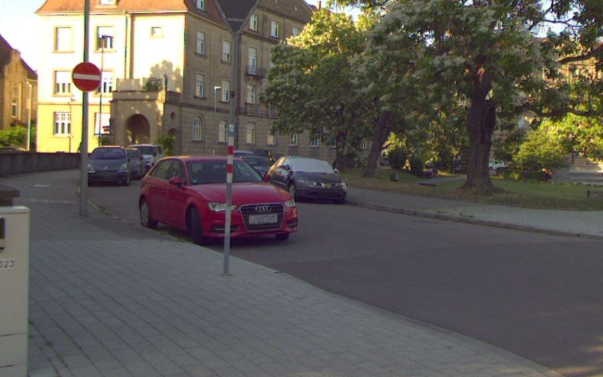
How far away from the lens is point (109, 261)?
816cm

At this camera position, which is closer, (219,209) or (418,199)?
(219,209)

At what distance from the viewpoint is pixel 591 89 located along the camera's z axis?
23.3 m

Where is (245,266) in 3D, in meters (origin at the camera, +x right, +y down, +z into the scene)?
(-0.66, 0.89, 8.29)

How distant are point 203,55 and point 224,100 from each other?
5.86 meters

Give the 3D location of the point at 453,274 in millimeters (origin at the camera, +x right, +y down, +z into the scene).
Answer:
(1898, 1031, 8587)

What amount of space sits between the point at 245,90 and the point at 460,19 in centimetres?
5744

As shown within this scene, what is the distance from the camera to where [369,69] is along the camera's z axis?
21.3 meters

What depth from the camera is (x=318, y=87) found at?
3289 cm

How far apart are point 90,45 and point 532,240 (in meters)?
60.7

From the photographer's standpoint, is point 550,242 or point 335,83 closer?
point 550,242

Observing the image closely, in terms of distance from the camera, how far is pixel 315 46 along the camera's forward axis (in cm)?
4254

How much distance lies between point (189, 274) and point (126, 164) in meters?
21.6

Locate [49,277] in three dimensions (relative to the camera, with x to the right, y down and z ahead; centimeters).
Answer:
(-250, 85, 702)

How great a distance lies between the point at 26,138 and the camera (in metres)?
70.2

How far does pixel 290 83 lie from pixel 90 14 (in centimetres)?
3359

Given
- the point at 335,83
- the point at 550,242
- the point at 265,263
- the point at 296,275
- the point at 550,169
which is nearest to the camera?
the point at 296,275

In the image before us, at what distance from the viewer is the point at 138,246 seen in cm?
964

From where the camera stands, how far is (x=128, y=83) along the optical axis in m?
62.2

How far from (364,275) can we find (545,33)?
1436 centimetres

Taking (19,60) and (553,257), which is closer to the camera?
(553,257)

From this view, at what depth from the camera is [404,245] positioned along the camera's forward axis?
427 inches

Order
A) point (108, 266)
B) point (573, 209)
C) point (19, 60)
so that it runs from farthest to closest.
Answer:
point (19, 60) → point (573, 209) → point (108, 266)
